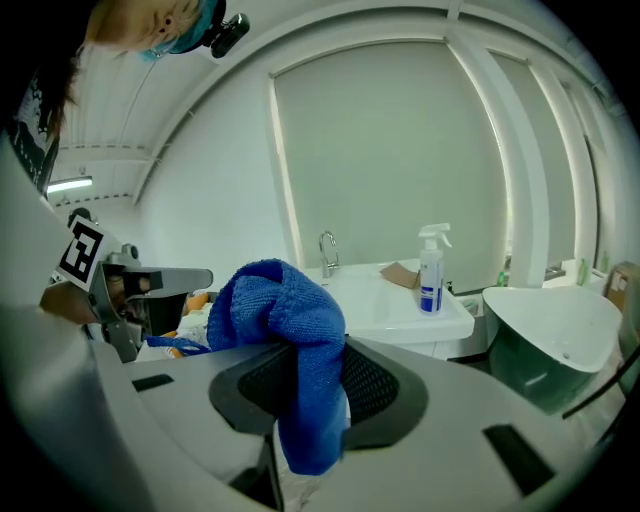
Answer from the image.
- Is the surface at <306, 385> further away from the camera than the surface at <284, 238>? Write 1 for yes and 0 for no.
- 0
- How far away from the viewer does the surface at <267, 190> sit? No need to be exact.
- ~36 inches.
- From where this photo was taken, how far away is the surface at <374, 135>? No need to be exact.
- ~30 inches.
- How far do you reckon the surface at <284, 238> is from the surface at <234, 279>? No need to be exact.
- ~36 inches.
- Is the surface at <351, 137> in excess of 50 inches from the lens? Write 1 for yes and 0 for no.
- 0
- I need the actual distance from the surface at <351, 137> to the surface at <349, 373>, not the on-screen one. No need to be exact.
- ~46 inches.
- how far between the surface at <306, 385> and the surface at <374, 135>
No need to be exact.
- ~47 inches.
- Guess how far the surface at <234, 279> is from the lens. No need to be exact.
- ~4 inches.
